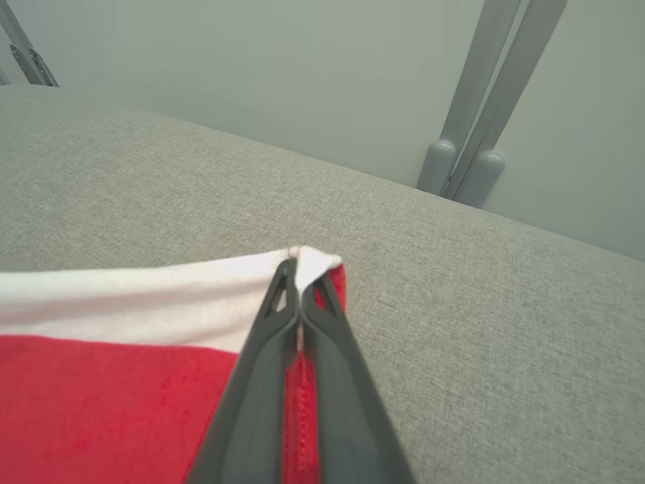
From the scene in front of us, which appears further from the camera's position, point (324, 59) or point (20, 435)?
point (324, 59)

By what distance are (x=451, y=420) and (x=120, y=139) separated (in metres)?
0.323

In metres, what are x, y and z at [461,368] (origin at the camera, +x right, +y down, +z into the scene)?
(0.067, 0.062, 0.168)

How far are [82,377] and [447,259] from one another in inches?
8.16

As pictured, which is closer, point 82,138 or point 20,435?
point 20,435

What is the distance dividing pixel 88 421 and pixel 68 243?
0.412 ft

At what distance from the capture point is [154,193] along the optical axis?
23.5 centimetres

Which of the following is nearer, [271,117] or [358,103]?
[358,103]

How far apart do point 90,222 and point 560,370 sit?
0.950 ft

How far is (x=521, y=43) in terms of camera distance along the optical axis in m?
0.380

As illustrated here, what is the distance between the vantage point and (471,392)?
16.1cm

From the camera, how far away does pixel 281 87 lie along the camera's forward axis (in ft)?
1.761

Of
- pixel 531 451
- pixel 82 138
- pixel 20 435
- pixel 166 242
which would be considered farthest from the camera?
pixel 82 138

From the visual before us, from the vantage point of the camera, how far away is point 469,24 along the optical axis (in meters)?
0.382

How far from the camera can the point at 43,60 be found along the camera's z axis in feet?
2.426

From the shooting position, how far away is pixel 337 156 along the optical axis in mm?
592

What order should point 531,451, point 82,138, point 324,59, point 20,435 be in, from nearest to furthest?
1. point 20,435
2. point 531,451
3. point 82,138
4. point 324,59

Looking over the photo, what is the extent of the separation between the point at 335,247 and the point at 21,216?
22.4 cm

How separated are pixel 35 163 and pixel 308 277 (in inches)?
11.67

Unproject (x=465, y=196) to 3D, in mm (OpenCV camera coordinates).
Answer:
(222, -71, 541)

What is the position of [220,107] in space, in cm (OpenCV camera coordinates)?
(-19.7, -26.0, 62.3)

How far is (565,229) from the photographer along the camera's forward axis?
0.518 metres

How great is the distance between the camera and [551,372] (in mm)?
172
